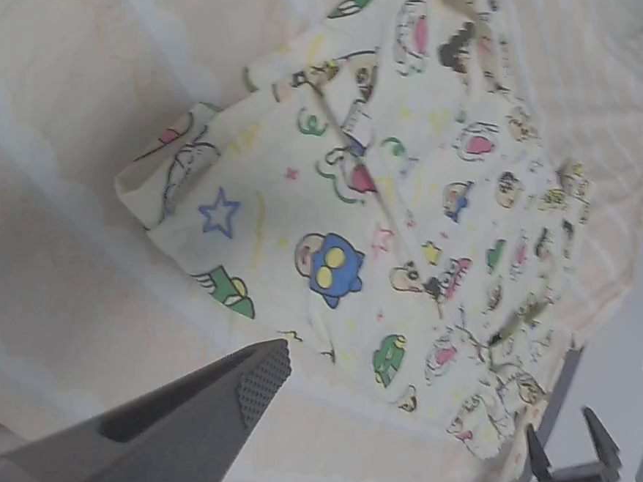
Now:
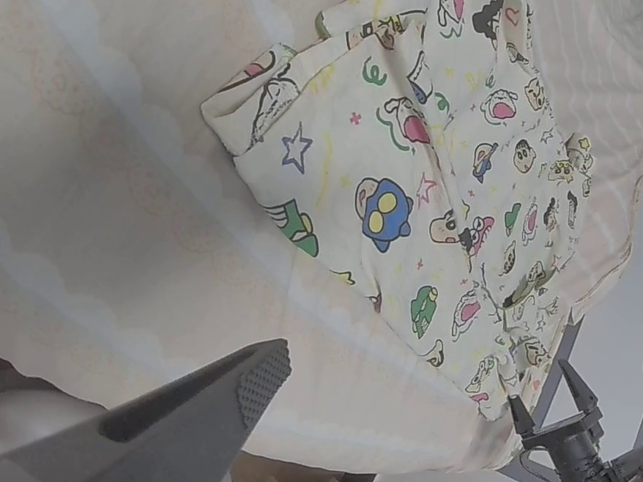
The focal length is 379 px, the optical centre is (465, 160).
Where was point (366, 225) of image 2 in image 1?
[314, 282]
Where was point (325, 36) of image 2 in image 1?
[252, 90]
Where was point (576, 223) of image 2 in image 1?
[572, 252]
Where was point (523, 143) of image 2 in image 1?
[507, 176]
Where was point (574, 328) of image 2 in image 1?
[576, 354]
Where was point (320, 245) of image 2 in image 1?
[257, 307]
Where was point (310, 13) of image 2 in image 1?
[236, 67]
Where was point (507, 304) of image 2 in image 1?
[494, 341]
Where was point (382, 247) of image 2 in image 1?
[332, 302]
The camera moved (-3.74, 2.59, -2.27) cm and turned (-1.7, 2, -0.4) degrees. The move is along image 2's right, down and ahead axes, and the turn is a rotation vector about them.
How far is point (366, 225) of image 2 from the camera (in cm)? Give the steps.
Same point in image 1: (314, 282)
Lens distortion: too large to triangulate
Depth by eye ≈ 23.6 cm
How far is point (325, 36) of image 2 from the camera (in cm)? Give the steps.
Same point in image 1: (252, 90)
Lens distortion: too large to triangulate
Depth by eye ≈ 19.3 cm
